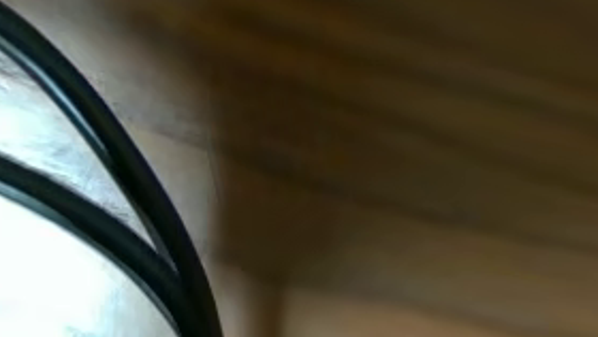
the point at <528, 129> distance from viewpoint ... 0.109 meters
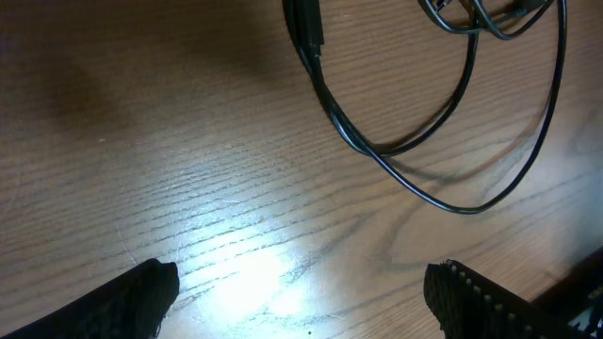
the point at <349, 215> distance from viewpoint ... 0.209 meters
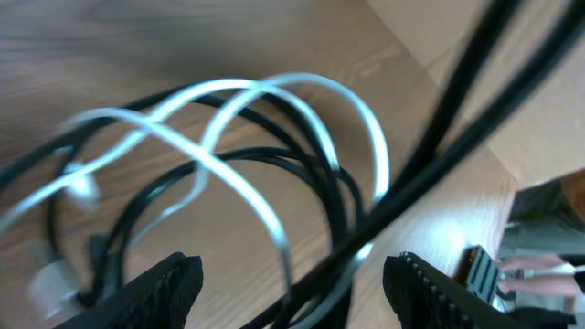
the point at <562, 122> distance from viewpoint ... 0.683 meters
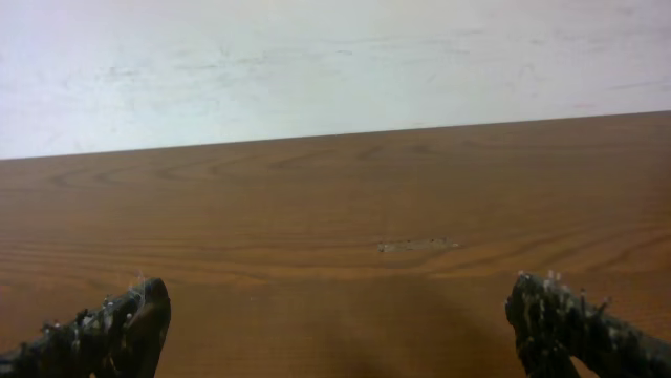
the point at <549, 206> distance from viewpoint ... 0.374 meters
